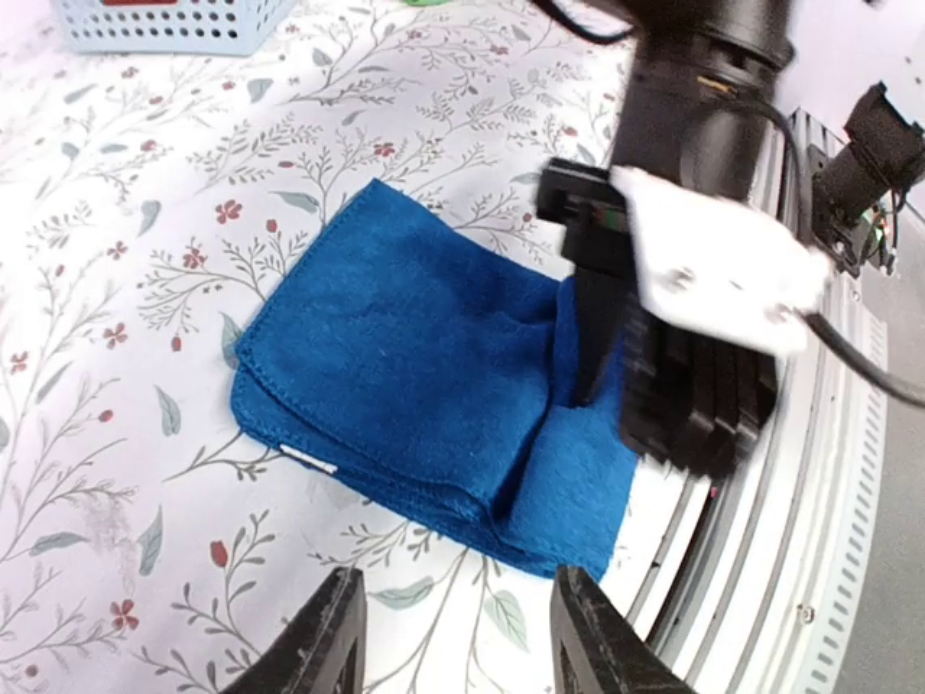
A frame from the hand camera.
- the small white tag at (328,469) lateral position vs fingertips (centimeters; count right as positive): -5.5
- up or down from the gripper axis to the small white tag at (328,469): down
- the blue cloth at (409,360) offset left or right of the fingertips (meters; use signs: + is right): -0.022
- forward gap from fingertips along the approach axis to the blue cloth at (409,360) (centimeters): 13.1
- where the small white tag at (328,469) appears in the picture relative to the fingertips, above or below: above
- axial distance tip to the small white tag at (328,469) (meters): 0.093
